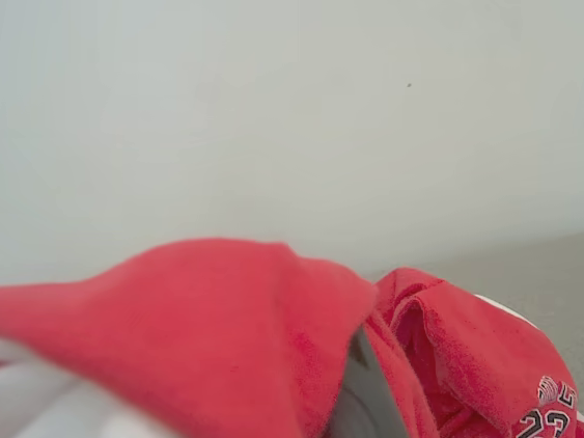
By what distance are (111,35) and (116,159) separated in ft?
0.420

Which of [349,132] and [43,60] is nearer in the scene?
[43,60]

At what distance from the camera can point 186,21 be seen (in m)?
0.533

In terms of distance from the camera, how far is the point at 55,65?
50.9 cm

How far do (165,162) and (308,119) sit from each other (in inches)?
7.06

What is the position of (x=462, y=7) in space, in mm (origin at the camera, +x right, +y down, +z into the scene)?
(214, -265, 629)

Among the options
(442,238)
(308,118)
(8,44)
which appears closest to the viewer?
(8,44)

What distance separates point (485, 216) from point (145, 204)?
50.8 cm

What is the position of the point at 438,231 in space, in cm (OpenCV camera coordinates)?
(22.4, 2.1, 76.5)

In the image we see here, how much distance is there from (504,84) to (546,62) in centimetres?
7.2

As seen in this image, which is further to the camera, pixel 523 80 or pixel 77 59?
pixel 523 80

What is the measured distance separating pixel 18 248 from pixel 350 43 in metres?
0.442

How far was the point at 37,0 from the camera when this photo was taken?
0.482 metres

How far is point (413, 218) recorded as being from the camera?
2.429 ft

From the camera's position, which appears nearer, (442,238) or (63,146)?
(63,146)

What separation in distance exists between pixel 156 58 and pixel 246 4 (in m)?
0.111

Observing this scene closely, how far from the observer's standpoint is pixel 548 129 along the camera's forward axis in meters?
0.751

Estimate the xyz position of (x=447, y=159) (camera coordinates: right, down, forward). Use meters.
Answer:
(0.223, -0.085, 0.717)

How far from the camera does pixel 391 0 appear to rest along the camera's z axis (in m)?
0.596

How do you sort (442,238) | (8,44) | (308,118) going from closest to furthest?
(8,44), (308,118), (442,238)

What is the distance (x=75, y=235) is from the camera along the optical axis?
1.915 feet

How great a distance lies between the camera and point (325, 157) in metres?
0.656

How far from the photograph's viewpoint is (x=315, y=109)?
0.625 metres
